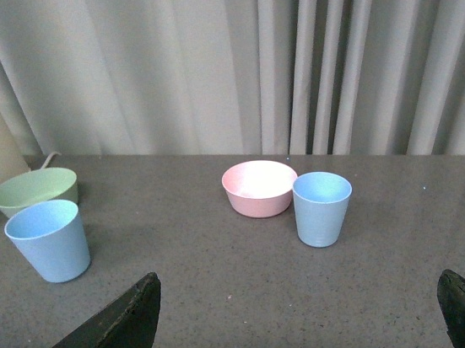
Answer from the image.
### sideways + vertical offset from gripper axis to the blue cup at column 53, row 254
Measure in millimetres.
The in-plane displacement from the gripper axis to the blue cup at column 53, row 254 amounts to 258mm left and 171mm down.

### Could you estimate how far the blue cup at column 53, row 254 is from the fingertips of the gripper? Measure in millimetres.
The gap from the gripper tips to the blue cup at column 53, row 254 is around 384mm.

